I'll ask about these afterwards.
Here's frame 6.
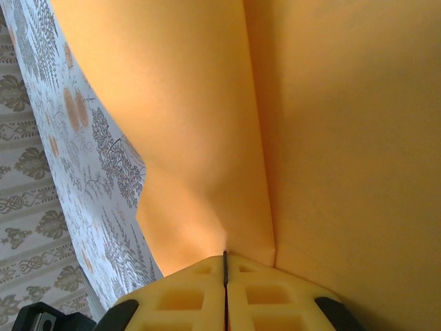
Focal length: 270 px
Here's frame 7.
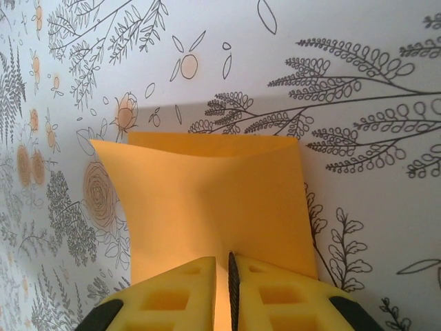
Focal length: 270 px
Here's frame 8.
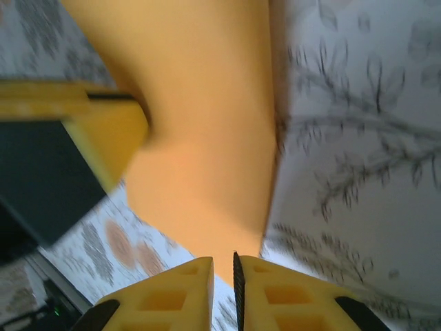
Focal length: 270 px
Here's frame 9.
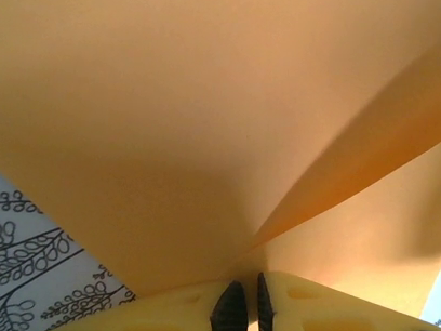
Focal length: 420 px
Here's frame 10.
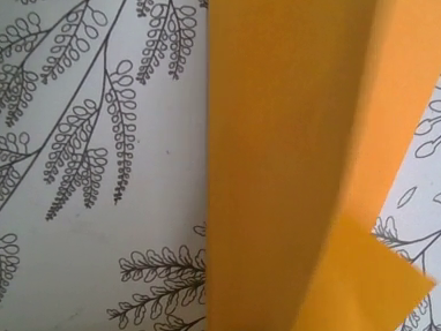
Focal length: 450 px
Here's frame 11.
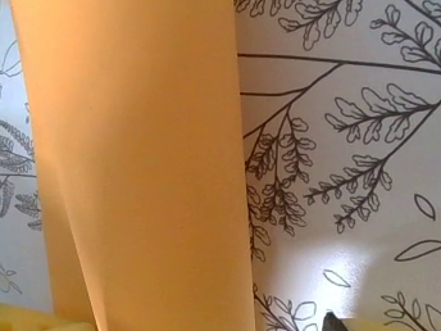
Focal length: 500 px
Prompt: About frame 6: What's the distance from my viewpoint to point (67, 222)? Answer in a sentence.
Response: I'd say 54.6 cm.

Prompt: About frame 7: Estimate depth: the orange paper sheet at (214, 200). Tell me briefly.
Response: Around 9.3 cm.

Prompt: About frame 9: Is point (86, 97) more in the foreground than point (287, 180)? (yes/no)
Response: yes

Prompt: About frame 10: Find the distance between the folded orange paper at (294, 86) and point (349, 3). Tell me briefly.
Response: Close to 2.2 cm.

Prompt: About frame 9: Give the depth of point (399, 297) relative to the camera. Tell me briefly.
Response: Around 11.4 cm.

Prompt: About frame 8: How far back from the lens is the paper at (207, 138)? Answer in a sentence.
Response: It's roughly 11.0 cm from the lens.

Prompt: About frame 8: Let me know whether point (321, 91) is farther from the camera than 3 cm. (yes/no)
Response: yes

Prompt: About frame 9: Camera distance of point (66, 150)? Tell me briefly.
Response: 6.9 cm from the camera.

